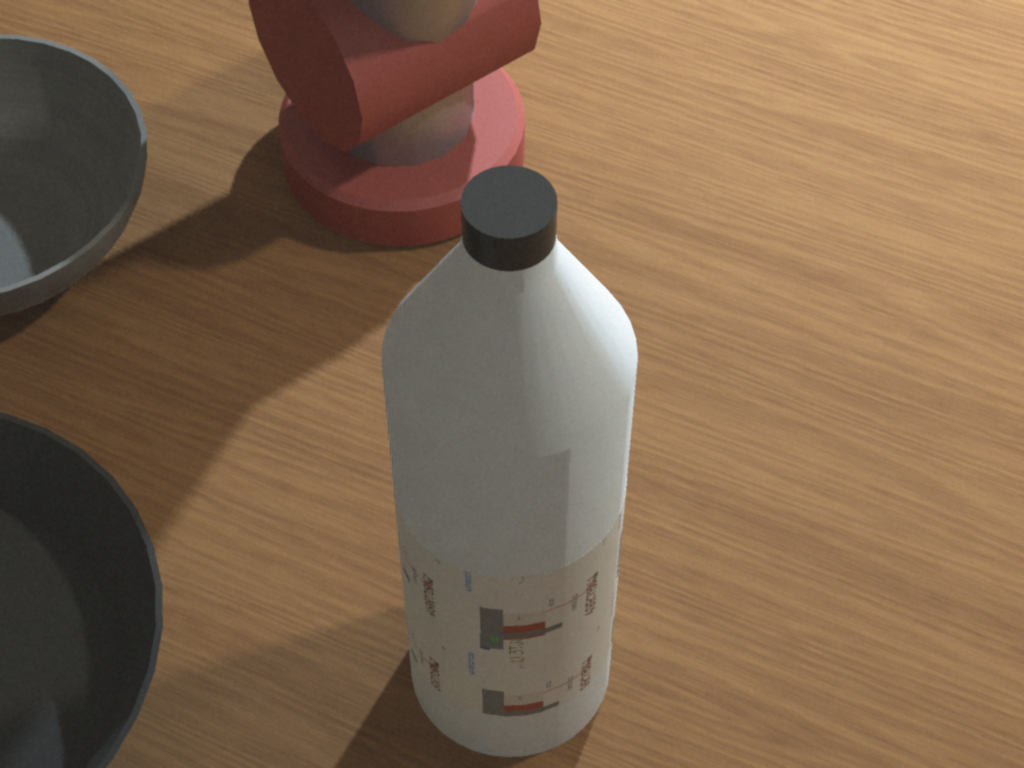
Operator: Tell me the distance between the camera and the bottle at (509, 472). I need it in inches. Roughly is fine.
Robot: 24 inches
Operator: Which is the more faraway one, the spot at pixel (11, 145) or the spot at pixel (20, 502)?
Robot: the spot at pixel (11, 145)
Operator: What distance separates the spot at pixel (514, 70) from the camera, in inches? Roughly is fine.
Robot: 41 inches
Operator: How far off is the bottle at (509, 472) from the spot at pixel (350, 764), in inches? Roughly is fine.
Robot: 9 inches
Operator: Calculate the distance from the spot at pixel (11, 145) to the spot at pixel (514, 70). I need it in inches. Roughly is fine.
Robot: 11 inches
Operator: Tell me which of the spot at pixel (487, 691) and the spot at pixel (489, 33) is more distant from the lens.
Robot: the spot at pixel (489, 33)
